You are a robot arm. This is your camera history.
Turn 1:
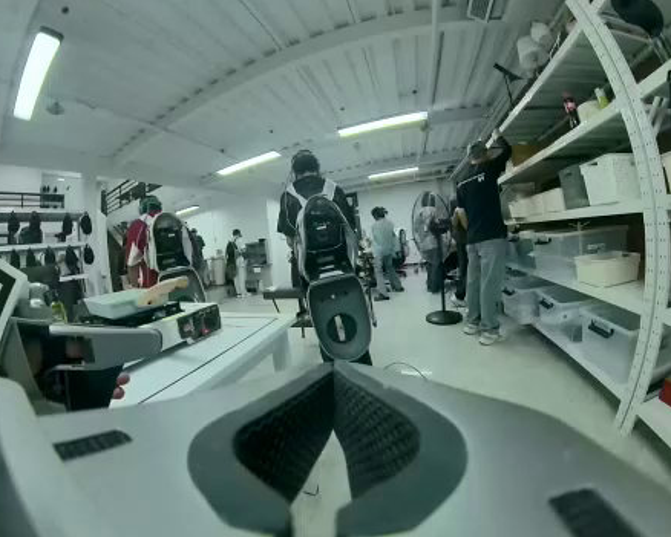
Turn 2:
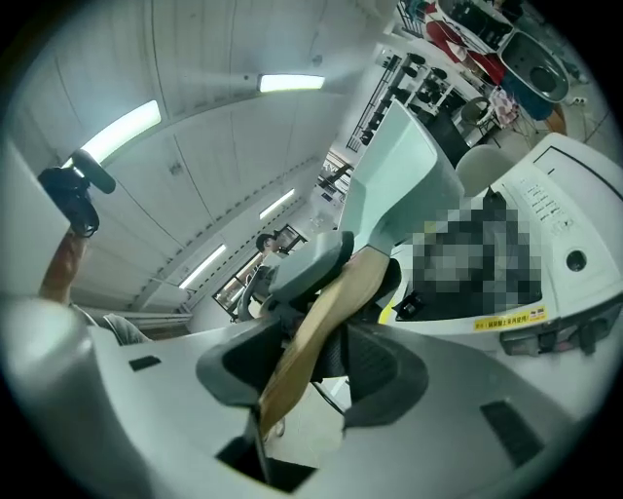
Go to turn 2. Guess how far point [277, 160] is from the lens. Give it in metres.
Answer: 2.73
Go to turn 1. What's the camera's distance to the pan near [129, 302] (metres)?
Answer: 0.39
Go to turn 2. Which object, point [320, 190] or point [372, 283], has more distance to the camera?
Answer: point [320, 190]
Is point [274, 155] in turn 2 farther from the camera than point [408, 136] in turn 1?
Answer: No
